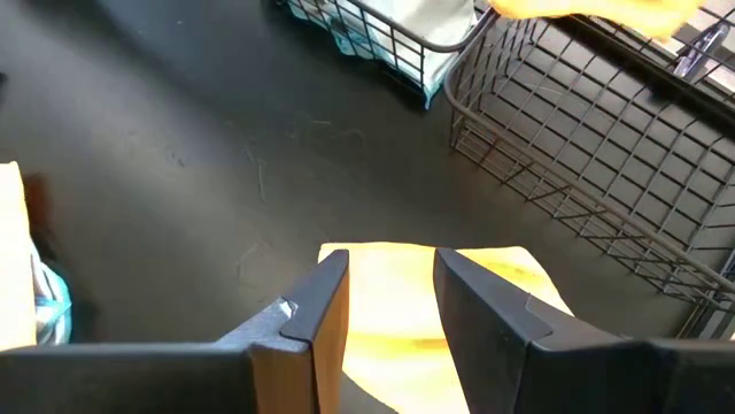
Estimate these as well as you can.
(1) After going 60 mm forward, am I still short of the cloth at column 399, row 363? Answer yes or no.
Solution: Yes.
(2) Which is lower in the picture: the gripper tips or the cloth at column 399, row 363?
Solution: The cloth at column 399, row 363.
